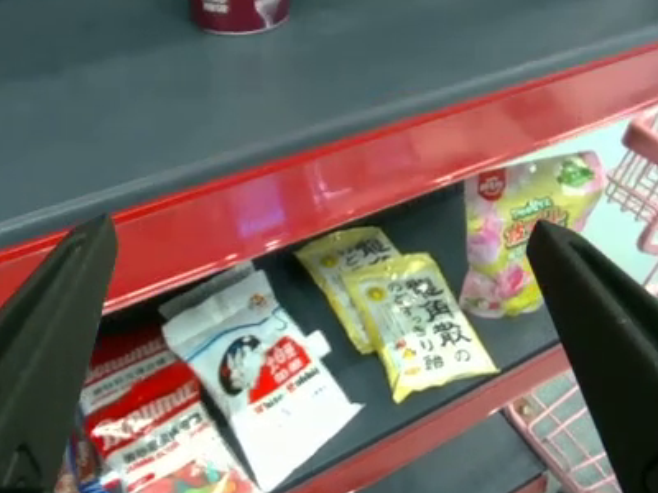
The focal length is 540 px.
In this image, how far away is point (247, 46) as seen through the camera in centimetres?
33.0

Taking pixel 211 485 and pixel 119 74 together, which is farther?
pixel 211 485

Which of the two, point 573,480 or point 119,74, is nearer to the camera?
point 119,74

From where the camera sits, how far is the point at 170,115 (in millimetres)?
273

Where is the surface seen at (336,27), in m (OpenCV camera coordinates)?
(0.004, -0.141, 0.350)

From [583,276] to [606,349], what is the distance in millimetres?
15

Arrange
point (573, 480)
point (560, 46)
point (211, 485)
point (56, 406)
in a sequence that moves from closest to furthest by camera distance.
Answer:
point (56, 406) → point (560, 46) → point (211, 485) → point (573, 480)

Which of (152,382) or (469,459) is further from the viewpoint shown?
(469,459)

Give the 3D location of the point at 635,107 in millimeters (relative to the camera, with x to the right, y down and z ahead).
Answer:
(186, -85, 346)

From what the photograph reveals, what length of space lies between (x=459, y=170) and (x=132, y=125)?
0.565ft

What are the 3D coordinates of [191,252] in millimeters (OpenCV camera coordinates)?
(-62, 3, 236)

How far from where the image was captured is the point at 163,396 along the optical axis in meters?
0.55

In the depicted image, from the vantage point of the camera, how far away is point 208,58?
320 millimetres

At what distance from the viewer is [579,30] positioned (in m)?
0.34

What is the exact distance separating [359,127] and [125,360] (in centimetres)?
45.6

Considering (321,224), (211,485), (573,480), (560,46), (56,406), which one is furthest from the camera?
(573,480)

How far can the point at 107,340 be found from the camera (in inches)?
24.80

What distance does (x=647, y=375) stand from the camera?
0.09m

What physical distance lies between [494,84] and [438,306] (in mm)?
420

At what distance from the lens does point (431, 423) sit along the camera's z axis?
24.11 inches

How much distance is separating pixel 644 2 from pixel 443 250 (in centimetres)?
43.9

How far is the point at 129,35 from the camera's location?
344mm

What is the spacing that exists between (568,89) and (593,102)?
24mm
